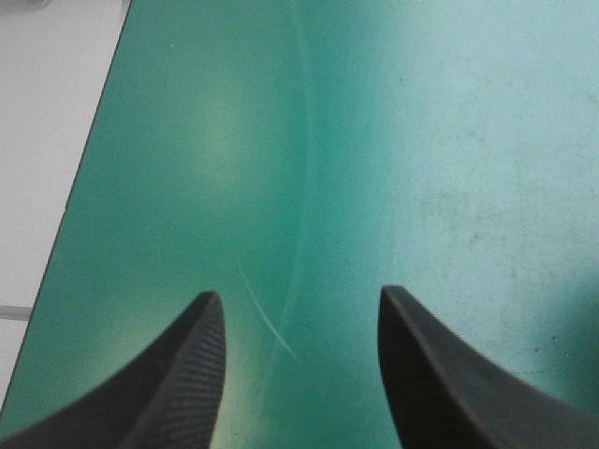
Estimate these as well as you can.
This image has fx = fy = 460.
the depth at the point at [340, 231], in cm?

The distance between the lens and the point at [340, 231] is 34.6 cm.

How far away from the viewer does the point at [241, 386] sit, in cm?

In this image, the depth of the point at [241, 386] is roughly 31.6 cm.

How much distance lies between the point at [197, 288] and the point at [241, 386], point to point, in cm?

The real-world distance between the point at [197, 288] and the point at [241, 386] is approximately 7.7 cm.

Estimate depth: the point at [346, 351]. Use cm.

The range from the camera to the point at [346, 351] is 31.5 cm.

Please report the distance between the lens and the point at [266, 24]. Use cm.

Relative to the camera, the point at [266, 24] sits at a depth of 42.6 cm.

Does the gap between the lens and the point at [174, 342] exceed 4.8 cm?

Yes

